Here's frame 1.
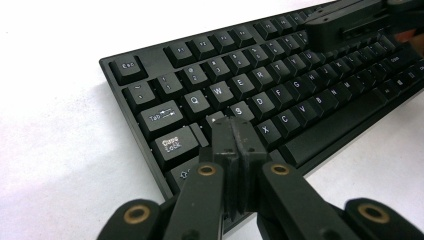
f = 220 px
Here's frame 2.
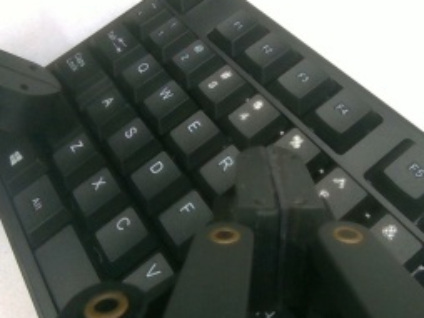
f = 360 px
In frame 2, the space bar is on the left.
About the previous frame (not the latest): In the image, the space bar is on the right.
